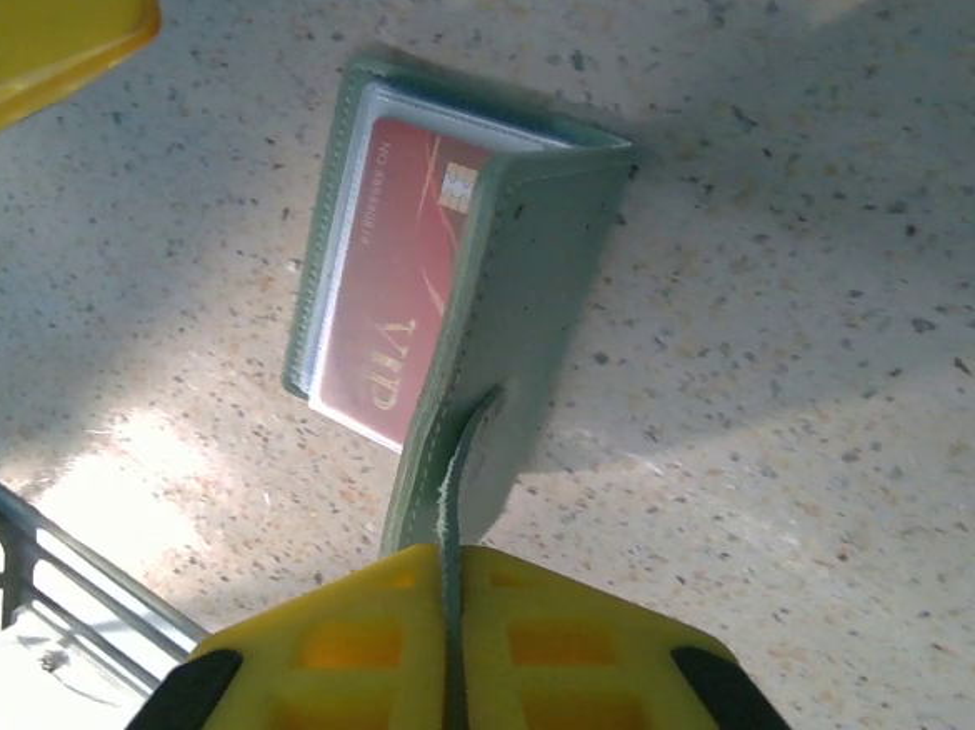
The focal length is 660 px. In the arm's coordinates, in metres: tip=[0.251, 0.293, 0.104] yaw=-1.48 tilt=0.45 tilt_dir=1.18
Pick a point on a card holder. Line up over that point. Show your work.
Card holder: pixel (550, 272)
Where the gripper would land: (588, 382)
Offset right in the image ≈ -0.002 m
Offset up in the image ≈ 0.035 m
Image right, in the arm's axes = (cos(yaw), sin(yaw)) = (cos(-1.48), sin(-1.48)) = (0.091, -0.996)
Image up, in the arm's axes = (-sin(yaw), cos(yaw)) = (0.996, 0.091)
Move = offset right × image right + offset up × image up = -0.002 × (0.091, -0.996) + 0.035 × (0.996, 0.091) = (0.035, 0.005) m
Target = tip + move = (0.251, 0.293) + (0.035, 0.005) = (0.286, 0.298) m
Length of the move = √(0.035² + 0.005²) = 0.035 m
Already lined up (within 0.02 m)? 0.035 ≥ 0.02, so no
